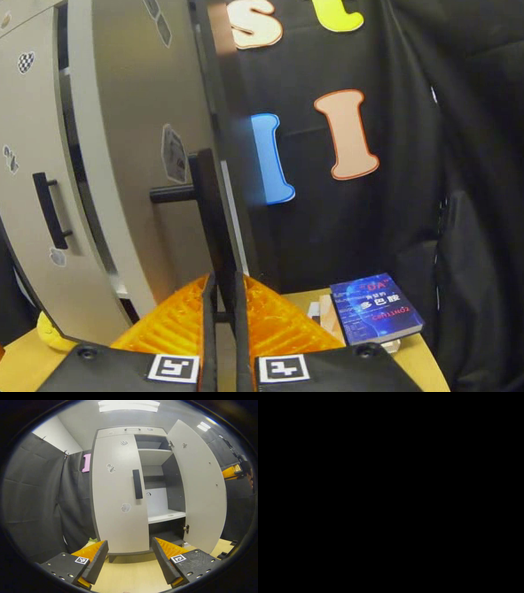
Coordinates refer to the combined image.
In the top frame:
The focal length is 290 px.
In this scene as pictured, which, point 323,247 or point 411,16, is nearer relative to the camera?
point 411,16

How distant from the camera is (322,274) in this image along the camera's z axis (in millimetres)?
479

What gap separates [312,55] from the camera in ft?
1.290

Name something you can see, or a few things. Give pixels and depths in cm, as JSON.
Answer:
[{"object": "blue book", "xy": [375, 310], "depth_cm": 28.5}]

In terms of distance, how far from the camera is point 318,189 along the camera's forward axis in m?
0.441

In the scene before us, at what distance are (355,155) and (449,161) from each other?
156mm

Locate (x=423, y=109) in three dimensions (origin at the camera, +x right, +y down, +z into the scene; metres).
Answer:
(0.255, -0.139, 0.372)

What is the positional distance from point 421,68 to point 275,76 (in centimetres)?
23.6

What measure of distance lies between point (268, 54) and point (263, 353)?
1.461 ft

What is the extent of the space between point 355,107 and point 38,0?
1.424 ft

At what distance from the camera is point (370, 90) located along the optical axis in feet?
1.297

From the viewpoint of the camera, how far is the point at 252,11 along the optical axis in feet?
1.253

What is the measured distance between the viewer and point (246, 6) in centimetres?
38.0

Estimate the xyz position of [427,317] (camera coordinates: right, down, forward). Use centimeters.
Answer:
(31.5, 26.9, 42.5)

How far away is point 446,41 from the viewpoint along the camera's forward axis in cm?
26.5

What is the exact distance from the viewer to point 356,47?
380 millimetres
